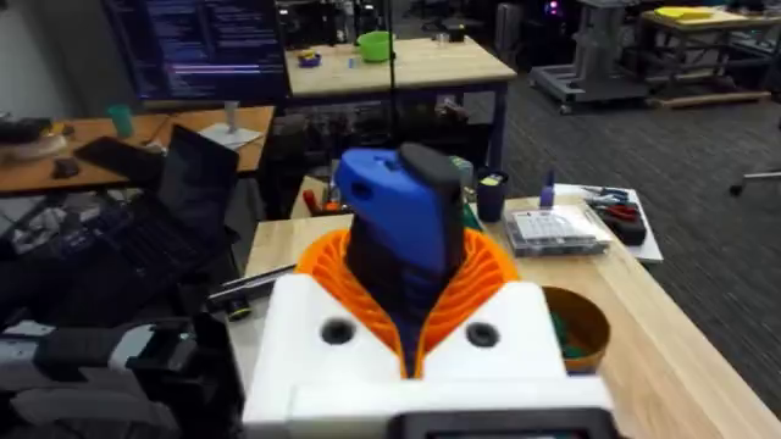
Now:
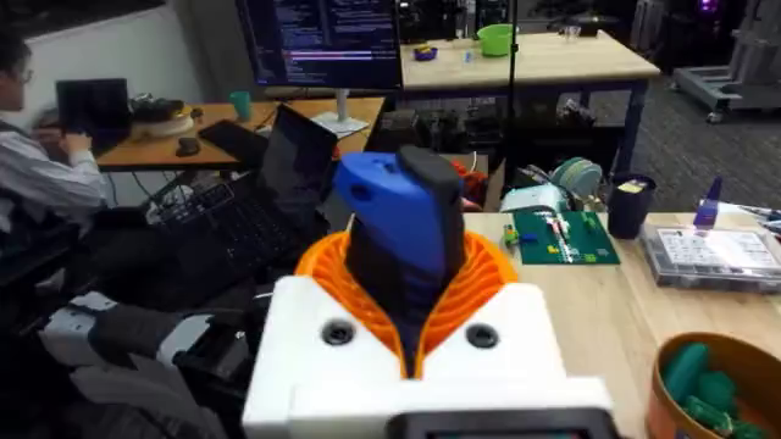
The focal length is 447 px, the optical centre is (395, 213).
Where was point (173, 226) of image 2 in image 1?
[69, 252]
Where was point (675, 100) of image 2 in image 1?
[535, 95]
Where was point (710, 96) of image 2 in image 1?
[561, 92]
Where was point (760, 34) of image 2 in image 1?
[593, 38]
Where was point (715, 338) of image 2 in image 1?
[550, 289]
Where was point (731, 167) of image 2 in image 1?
[580, 152]
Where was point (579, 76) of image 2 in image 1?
[451, 80]
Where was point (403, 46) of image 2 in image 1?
[288, 53]
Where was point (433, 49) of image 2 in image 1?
[317, 55]
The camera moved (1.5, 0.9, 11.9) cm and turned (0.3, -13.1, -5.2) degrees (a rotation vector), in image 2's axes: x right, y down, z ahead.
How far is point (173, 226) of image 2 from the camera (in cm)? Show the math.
Match in image 1: (69, 252)
Lens distortion: small
With the camera's turn undone = (69, 252) rotated by (-0.3, 13.1, 5.2) degrees = (203, 228)
Disparity in x = 203 - 173 = 30 px
Pixels from centre = 203 - 395 = -192 px
Depth = (focal length * move right - pixels from centre * move ahead) / disparity = (447 * 1.5 - (-192) * 11.9) / 30 = (670.5 - (-2284.8)) / 30 = 2955.3 / 30 = 98.5 cm
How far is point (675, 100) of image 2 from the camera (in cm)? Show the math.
Match in image 1: (535, 95)
Lens distortion: small
With the camera's turn undone = (535, 95) rotated by (-0.3, 13.1, 5.2) degrees = (670, 104)
Disparity in x = 670 - 675 = -5 px, too small to triangulate
Depth by eye: about 385.6 cm
